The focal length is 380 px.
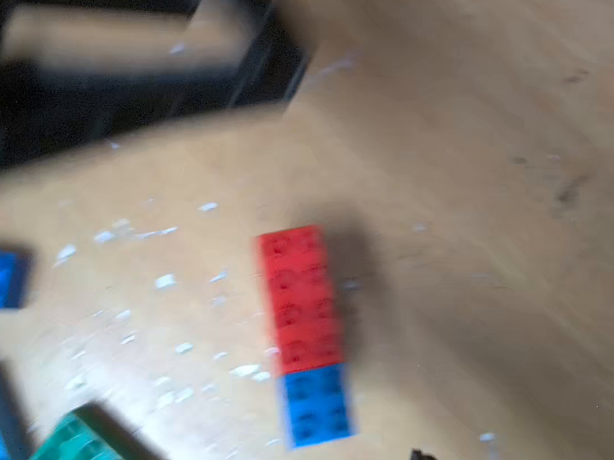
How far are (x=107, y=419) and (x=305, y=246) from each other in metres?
0.160

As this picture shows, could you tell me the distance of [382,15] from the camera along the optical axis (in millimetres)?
278

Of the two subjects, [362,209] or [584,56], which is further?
[584,56]

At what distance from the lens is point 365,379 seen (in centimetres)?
22.7

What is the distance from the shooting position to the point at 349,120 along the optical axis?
0.855 feet

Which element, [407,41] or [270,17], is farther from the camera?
[407,41]

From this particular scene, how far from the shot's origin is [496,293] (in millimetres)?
243

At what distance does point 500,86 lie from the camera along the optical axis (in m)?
0.272

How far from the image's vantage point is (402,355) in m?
0.231

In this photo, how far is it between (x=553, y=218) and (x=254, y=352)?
20.6 cm

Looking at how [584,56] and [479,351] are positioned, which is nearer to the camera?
[479,351]

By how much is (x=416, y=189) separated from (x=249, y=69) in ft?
0.614

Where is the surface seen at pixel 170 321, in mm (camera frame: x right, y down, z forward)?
(-86, 54, 227)

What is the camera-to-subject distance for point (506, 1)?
28.6cm

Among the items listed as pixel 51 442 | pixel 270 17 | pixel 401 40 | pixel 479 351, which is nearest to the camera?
pixel 270 17

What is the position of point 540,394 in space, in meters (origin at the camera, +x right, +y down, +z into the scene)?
(0.140, 0.094, 0.232)

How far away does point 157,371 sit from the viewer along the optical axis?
0.221 meters

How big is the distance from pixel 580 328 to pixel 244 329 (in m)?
0.207

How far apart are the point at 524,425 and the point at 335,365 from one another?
0.139m

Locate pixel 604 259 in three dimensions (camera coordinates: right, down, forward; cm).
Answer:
(18.6, 1.9, 25.1)

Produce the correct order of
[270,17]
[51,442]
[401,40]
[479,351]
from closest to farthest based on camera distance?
[270,17]
[51,442]
[479,351]
[401,40]

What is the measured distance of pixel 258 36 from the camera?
0.085m

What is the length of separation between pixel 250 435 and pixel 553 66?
0.301 meters
